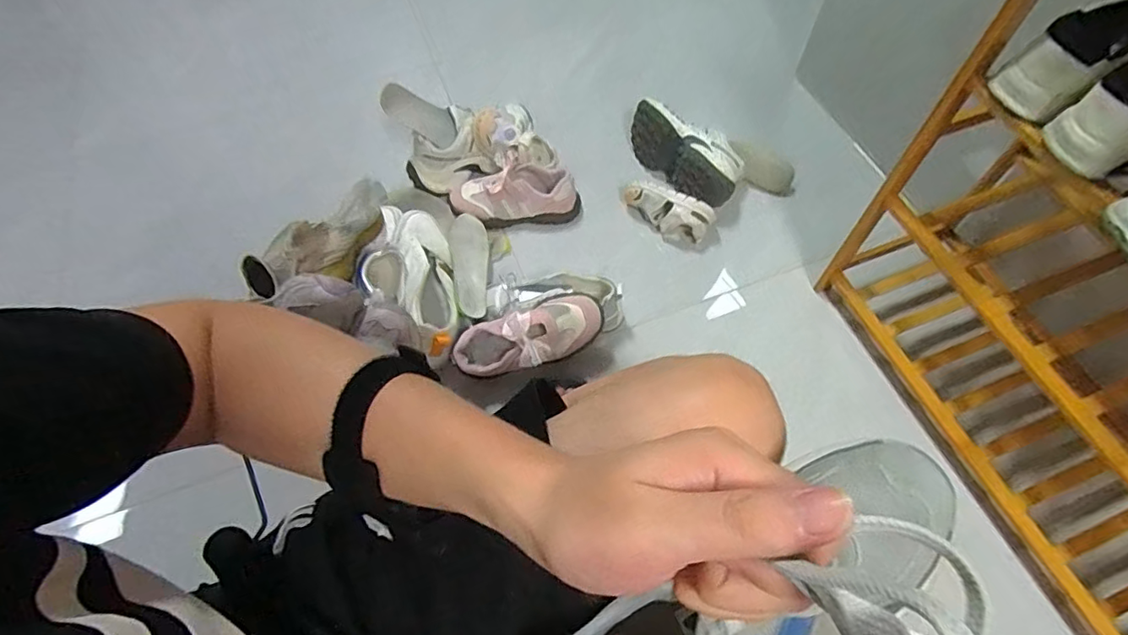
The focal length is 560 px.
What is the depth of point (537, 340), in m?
0.817
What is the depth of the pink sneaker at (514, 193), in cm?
104.7
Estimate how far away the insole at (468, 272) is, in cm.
95.7
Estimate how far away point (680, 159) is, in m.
1.011
